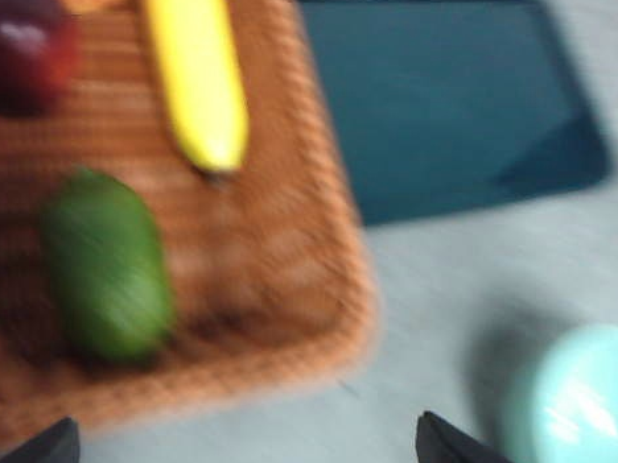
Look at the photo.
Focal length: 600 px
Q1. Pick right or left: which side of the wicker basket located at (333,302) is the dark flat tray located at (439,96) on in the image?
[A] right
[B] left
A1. A

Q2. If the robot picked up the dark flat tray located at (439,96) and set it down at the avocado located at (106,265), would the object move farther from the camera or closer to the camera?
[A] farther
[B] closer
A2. B

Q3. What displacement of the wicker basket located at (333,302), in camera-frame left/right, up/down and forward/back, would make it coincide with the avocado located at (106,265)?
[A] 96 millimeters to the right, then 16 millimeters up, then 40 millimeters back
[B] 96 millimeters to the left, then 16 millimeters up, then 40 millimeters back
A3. B

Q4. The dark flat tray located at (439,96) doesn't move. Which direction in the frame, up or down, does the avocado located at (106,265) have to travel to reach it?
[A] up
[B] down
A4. A

